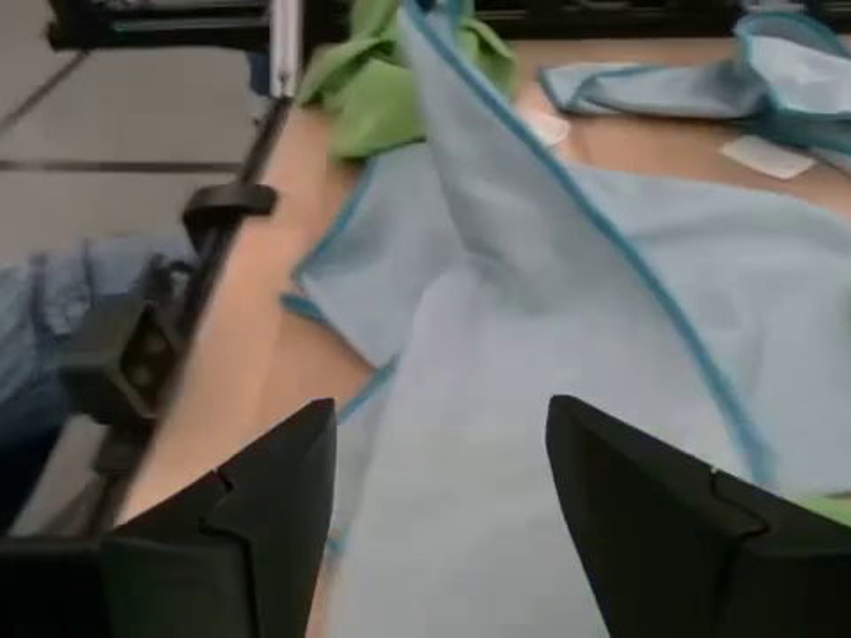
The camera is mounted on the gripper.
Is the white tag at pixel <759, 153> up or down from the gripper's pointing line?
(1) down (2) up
(2)
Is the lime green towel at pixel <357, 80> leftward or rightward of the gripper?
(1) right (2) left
(2)
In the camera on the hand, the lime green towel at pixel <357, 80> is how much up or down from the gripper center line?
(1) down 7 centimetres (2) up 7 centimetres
(2)
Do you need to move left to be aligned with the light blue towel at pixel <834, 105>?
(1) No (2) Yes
(1)
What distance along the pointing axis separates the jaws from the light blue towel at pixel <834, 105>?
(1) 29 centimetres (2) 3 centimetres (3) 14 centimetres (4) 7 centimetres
(1)
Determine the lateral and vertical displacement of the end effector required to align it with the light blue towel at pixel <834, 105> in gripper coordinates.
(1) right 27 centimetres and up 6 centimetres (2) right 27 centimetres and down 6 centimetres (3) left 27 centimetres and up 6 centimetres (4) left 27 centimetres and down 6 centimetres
(1)
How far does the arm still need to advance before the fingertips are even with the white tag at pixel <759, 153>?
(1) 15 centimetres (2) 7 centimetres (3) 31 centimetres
(3)
